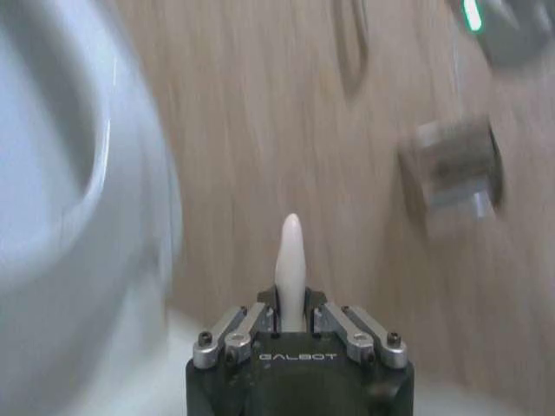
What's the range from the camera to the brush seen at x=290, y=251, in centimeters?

About 18.9 cm from the camera.

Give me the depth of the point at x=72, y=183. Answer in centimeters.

Approximately 28.2 cm.

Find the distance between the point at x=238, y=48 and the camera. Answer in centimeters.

59.1 cm from the camera.

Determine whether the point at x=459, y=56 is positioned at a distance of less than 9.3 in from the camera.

No.

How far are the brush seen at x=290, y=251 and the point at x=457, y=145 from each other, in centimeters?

That's roughly 42.2 cm.

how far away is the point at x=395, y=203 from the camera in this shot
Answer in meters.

Maybe 0.581 m.

